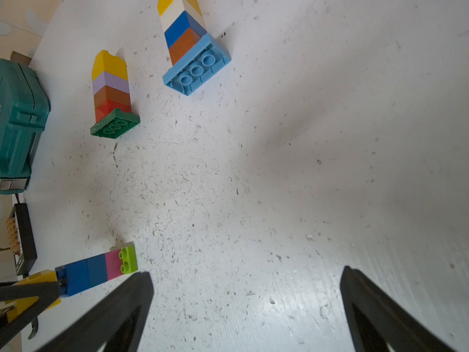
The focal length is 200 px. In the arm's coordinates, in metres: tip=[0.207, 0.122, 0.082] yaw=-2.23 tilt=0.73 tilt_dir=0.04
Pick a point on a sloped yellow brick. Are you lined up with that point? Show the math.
Sloped yellow brick: at (37, 279)
Spot straight below the gripper: (291, 244)
Gap right in the picture ≈ -0.236 m
Gap up in the picture ≈ -0.045 m
Picture right, in the arm's axes = (cos(yaw), sin(yaw)) = (cos(-2.23), sin(-2.23)) = (-0.612, -0.790)
Picture up, in the arm's axes = (-sin(yaw), cos(yaw)) = (0.790, -0.612)
Move = gap right * picture right + gap up * picture up = -0.236 * (-0.612, -0.790) + (-0.045) * (0.790, -0.612) = (0.109, 0.214) m
New position = tip + move = (0.207, 0.122) + (0.109, 0.214) = (0.316, 0.336) m
Distance to move = sqrt(0.109^2 + 0.214^2) = 0.240 m
Lined up (within 0.02 m)? 0.240 >= 0.02, so no
